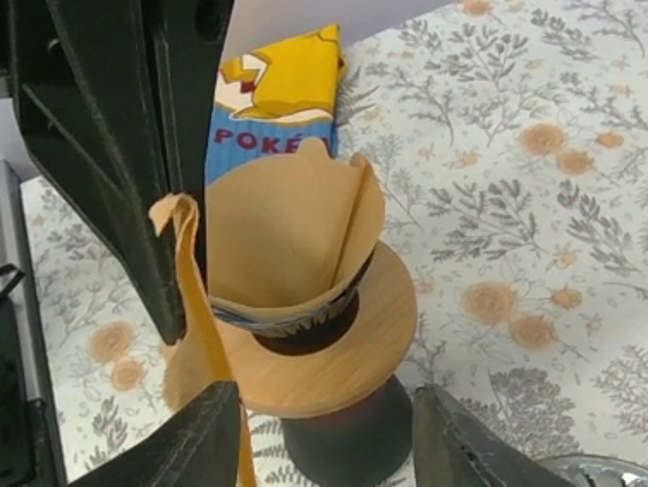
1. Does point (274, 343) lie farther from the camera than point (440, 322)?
no
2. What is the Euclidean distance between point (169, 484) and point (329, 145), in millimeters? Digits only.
609
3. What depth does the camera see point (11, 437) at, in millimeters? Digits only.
547
